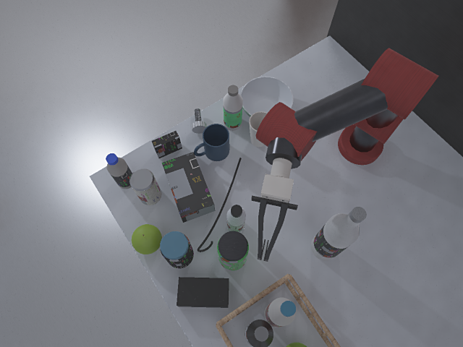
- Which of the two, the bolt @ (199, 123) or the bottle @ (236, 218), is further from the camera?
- That's the bolt.
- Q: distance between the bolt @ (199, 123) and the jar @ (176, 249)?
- 41.9 cm or so.
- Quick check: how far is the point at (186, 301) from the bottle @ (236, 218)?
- The distance is about 24.3 cm.
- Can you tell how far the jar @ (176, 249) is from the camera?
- Estimated at 88.7 cm.
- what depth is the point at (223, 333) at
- The depth is 84.6 cm.
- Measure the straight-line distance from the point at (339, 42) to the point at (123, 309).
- I get 140.2 cm.
